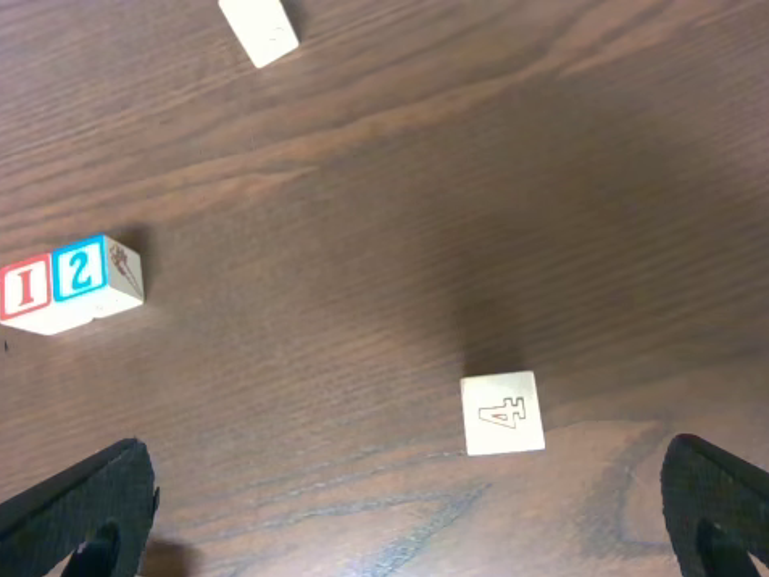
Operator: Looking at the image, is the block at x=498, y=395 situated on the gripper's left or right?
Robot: Right
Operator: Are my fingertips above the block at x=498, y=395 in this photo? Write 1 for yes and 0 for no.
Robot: 0
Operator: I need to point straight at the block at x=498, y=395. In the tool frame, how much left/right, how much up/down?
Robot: Right by 3.8 cm, down by 5.3 cm
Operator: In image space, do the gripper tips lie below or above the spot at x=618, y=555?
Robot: Above
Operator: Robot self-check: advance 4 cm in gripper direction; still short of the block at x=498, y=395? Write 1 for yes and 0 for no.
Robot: 1
